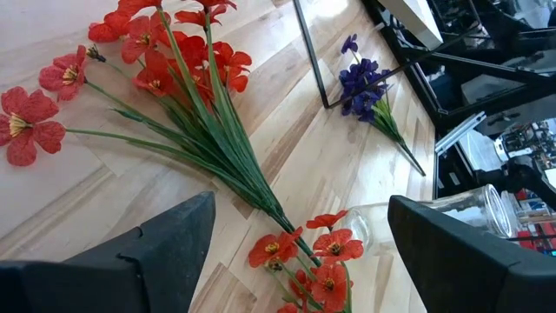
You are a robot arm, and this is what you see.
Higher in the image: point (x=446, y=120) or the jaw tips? Point (x=446, y=120) is higher in the image.
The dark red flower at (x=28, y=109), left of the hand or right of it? That's left.
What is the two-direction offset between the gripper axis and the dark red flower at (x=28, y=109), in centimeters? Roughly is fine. Go 14 centimeters to the left and 3 centimeters up.
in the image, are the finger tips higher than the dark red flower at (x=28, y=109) No.
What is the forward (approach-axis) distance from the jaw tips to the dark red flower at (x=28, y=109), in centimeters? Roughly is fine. Close to 4 centimeters.
